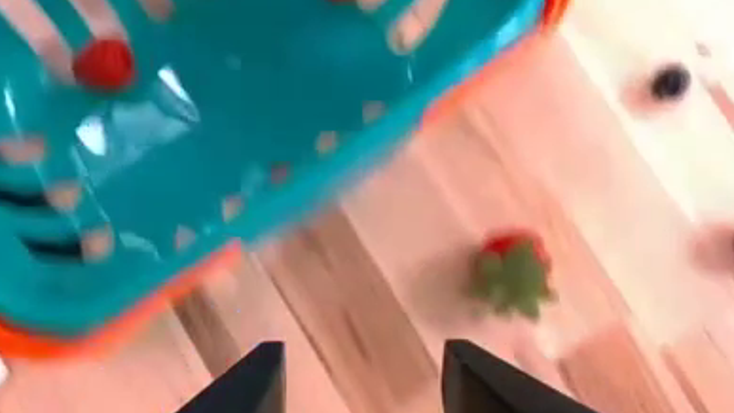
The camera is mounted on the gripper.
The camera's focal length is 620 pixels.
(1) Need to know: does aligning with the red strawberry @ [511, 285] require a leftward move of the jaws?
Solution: No
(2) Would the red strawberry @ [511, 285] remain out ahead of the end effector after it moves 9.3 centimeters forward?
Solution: Yes
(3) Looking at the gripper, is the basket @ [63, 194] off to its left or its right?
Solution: Left
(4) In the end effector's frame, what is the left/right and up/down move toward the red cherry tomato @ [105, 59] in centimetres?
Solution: Left: 10.5 centimeters and up: 4.3 centimeters
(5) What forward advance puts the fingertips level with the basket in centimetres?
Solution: 17.2 centimeters
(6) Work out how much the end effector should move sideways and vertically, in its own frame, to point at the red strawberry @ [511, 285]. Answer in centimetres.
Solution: Right: 6.9 centimeters and down: 4.1 centimeters
